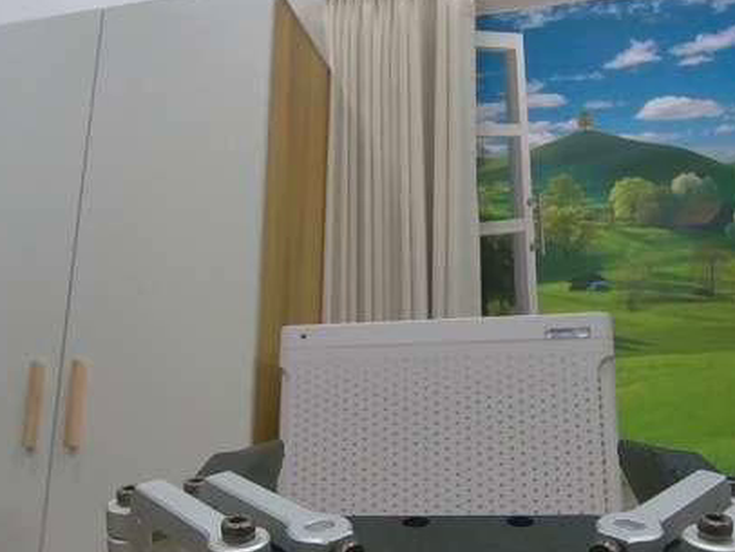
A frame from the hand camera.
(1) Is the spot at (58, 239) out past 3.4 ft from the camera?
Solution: Yes.
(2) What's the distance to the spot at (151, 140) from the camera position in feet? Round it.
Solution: It's 5 ft away.
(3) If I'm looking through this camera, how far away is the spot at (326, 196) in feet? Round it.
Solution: Close to 6 ft.
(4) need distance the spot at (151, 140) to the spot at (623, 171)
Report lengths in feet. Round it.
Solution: Somewhere around 4 ft.
